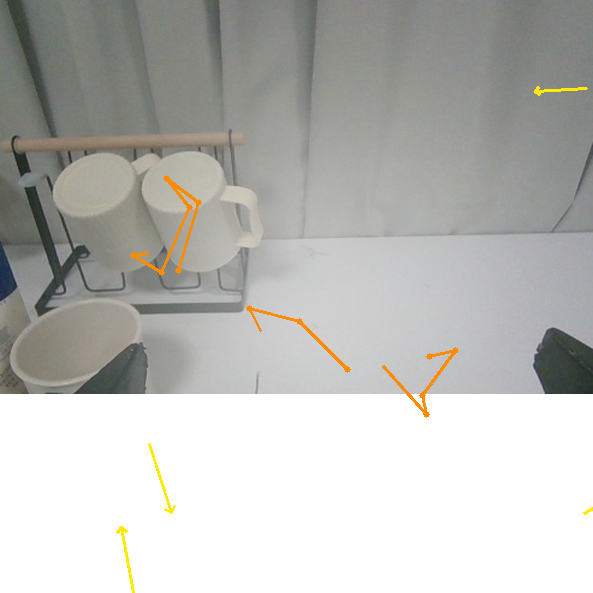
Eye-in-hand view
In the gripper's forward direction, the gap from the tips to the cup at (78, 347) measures 238 mm.
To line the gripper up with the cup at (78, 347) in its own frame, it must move 223 mm down.
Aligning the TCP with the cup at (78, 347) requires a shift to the left.
